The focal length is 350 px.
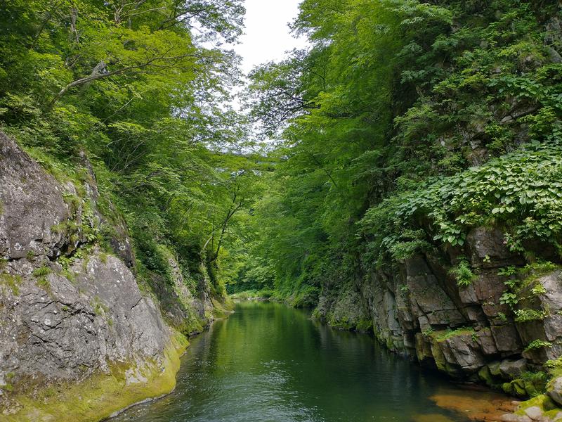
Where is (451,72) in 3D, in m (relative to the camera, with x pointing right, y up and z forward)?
(5.58, 4.55, 11.53)

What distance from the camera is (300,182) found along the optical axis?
2145 centimetres

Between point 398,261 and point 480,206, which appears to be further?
point 398,261

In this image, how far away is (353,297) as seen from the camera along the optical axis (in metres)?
18.5

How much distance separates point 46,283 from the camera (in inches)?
261

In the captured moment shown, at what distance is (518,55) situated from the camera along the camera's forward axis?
10195mm

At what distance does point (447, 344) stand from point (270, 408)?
14.6ft

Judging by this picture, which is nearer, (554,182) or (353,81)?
(554,182)

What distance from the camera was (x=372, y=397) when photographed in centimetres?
817

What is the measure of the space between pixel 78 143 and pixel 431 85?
451 inches

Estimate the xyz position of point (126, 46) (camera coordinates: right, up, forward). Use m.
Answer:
(-6.01, 6.39, 13.65)

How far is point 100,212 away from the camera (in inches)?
398

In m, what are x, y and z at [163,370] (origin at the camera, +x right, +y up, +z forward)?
(-3.00, -4.06, 8.97)

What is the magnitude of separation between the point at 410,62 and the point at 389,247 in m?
6.98

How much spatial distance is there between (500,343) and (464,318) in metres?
1.18

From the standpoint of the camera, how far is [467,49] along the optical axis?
38.1 ft

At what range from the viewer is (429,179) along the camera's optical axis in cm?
1011

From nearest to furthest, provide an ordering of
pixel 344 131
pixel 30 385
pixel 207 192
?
1. pixel 30 385
2. pixel 344 131
3. pixel 207 192

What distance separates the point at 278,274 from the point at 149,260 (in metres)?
19.7

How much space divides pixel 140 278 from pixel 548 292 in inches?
432

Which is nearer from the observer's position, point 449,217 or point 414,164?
point 449,217

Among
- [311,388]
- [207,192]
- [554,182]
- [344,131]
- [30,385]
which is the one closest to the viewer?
[30,385]

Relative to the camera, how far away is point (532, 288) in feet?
23.2
